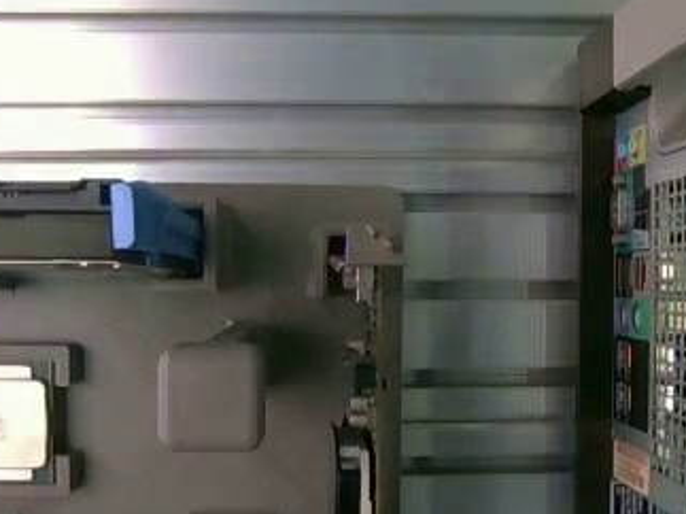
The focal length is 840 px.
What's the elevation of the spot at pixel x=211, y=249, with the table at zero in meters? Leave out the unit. 0.04
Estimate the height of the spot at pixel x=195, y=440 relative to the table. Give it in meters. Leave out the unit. 0.14
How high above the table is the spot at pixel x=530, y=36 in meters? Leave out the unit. 0.00
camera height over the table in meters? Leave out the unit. 0.38
